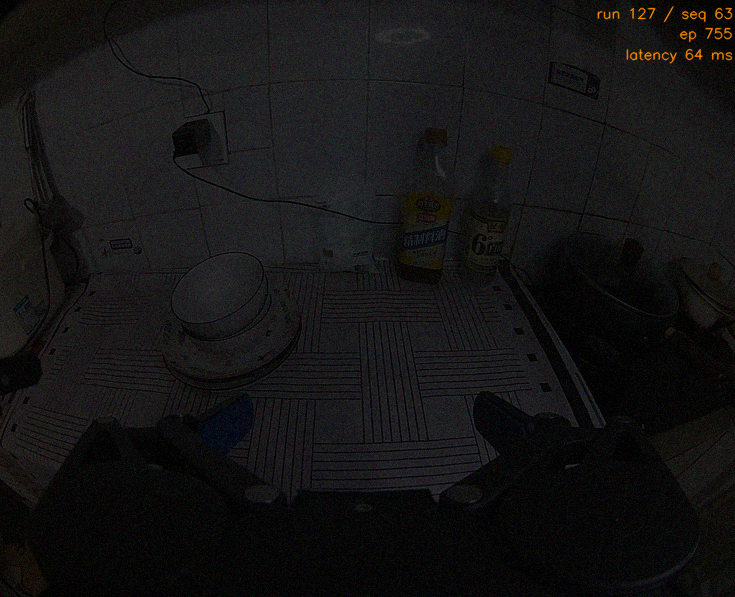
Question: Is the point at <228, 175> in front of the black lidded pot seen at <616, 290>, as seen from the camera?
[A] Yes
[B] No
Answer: [B] No

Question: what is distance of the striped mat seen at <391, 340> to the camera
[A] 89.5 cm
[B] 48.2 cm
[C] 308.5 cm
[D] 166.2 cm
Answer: [B] 48.2 cm

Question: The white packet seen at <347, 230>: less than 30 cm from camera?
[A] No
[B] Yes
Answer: [A] No

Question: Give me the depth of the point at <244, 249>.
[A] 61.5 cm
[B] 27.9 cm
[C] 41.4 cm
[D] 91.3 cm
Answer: [A] 61.5 cm

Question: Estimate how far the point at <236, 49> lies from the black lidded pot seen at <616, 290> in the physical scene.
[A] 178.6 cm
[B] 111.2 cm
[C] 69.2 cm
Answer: [C] 69.2 cm

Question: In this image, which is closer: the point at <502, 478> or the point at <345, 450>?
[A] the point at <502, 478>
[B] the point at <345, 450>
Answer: [A] the point at <502, 478>

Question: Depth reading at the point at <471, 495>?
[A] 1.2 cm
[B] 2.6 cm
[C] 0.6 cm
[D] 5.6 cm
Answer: [D] 5.6 cm

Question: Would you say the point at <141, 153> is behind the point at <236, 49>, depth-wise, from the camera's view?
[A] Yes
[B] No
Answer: [A] Yes

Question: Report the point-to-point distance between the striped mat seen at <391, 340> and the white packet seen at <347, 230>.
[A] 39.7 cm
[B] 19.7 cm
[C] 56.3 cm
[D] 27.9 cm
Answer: [B] 19.7 cm

